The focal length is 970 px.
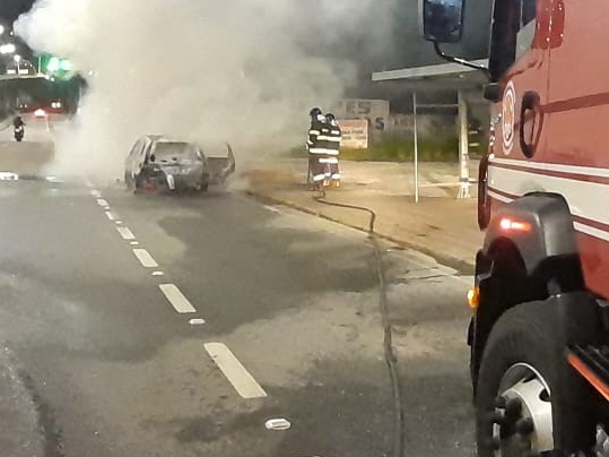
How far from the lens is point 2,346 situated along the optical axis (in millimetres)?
6917

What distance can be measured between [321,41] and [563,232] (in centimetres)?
2103

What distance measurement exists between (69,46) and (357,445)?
80.1 feet

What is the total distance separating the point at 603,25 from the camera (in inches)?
112

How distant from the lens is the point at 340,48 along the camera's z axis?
23904 millimetres

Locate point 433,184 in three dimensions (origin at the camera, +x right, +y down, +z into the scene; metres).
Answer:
(2.72, -0.92, 20.35)

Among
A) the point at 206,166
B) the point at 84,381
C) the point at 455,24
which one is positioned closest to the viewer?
the point at 455,24

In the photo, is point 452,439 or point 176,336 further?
point 176,336

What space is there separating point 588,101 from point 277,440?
269 centimetres

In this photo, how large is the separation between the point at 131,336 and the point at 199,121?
18.1 metres

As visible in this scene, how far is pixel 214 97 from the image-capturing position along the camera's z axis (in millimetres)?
24609

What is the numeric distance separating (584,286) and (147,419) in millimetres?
2975

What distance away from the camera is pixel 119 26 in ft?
84.6

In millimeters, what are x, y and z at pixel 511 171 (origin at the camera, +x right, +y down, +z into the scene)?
(864, -239, 4018)

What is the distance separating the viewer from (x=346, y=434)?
16.6 ft

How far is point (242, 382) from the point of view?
239 inches

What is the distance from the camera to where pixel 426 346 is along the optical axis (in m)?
6.99

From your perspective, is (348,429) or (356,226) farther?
(356,226)

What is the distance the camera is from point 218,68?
2420 cm

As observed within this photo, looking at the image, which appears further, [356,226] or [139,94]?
[139,94]

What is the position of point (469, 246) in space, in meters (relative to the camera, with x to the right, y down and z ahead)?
(1.98, 0.20, 11.61)

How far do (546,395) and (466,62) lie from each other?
2.16 meters

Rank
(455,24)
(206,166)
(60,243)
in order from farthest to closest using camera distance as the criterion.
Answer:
(206,166), (60,243), (455,24)
